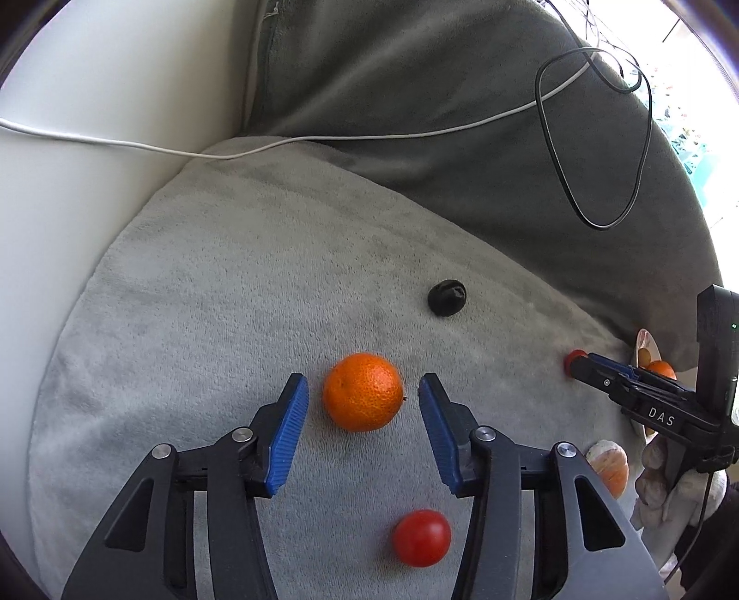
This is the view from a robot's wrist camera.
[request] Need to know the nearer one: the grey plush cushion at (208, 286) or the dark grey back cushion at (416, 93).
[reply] The grey plush cushion
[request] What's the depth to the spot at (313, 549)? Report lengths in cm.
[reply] 9.9 cm
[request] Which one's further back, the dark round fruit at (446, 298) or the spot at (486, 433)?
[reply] The dark round fruit at (446, 298)
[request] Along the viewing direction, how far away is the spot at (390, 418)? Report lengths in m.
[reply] 0.118 m
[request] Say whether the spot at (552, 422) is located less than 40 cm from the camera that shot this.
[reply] Yes
